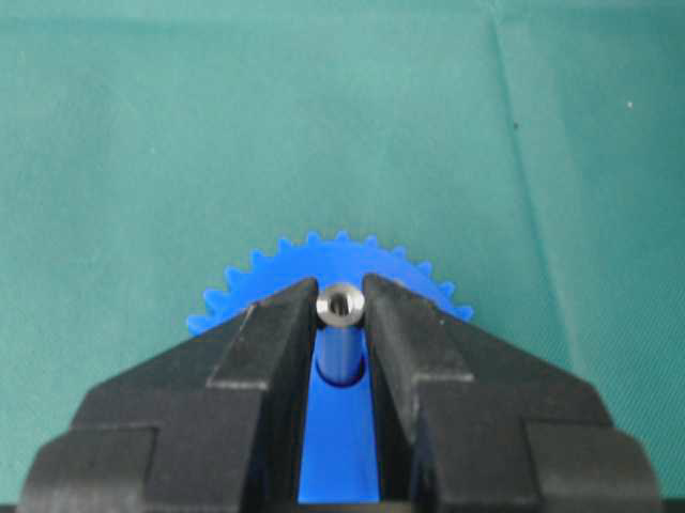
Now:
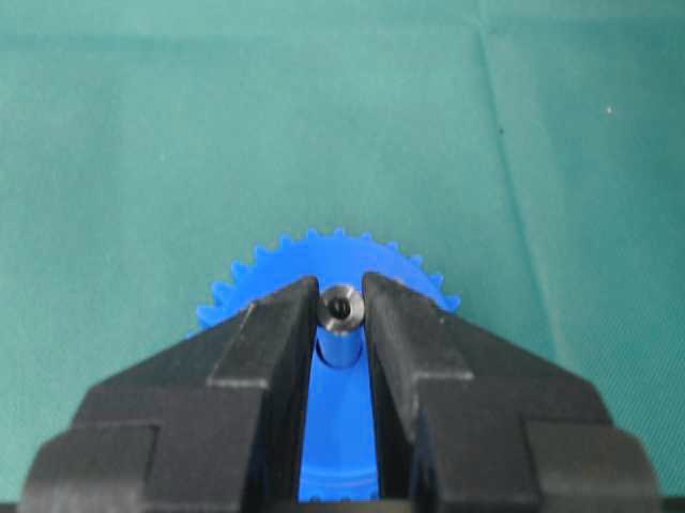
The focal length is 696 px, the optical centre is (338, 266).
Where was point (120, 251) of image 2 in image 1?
[106, 253]
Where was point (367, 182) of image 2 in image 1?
[372, 180]
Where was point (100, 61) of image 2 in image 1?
[86, 46]
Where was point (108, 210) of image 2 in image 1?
[94, 207]
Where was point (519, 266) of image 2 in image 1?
[534, 272]
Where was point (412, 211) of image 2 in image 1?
[420, 211]
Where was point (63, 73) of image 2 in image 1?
[47, 58]
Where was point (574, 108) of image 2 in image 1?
[593, 102]
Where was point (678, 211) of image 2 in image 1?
out of view
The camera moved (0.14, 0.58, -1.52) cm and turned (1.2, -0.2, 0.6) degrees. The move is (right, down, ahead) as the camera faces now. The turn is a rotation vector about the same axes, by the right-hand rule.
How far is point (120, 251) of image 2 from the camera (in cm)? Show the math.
Same point in image 1: (106, 253)
Lens distortion: small
With the camera's turn undone = (106, 253) rotated by (-1.2, 0.2, -0.6) degrees = (109, 270)
Parallax in y = 270 - 251 = 19 px
Pixels from centre = 270 - 266 = 4 px
Depth = (focal length * move down - pixels from centre * move ahead) / parallax = (696 * 0.58 - 4 * (-1.52)) / 19 = (403.68 - (-6.08)) / 19 = 409.76 / 19 = 21.6 cm
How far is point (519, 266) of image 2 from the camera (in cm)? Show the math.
Same point in image 1: (534, 272)
Lens distortion: small
With the camera's turn undone = (534, 272) rotated by (-1.2, 0.2, -0.6) degrees = (537, 285)
Parallax in y = 285 - 266 = 19 px
Pixels from centre = 285 - 266 = 19 px
Depth = (focal length * move down - pixels from centre * move ahead) / parallax = (696 * 0.58 - 19 * (-1.52)) / 19 = (403.68 - (-28.88)) / 19 = 432.56 / 19 = 22.8 cm
